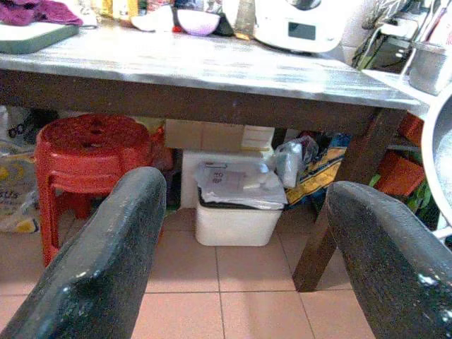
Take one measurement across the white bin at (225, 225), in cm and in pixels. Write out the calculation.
Physical size: about 29.7 cm
Opposite edges: (196, 221), (273, 232)
Size in the image = sqrt((273 - 196)^2 + (232 - 221)^2) = 78 px
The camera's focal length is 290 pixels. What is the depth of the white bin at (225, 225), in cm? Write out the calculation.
Depth = focal length * physical size / size in the image = 290 * 29.7 / 78 = 110.4 cm
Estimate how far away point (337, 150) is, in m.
1.036
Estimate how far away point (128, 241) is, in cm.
6.6
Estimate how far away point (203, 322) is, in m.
0.889
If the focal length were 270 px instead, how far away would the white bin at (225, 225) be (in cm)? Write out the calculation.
Depth = focal length * physical size / size in the image = 270 * 29.7 / 78 = 102.8 cm
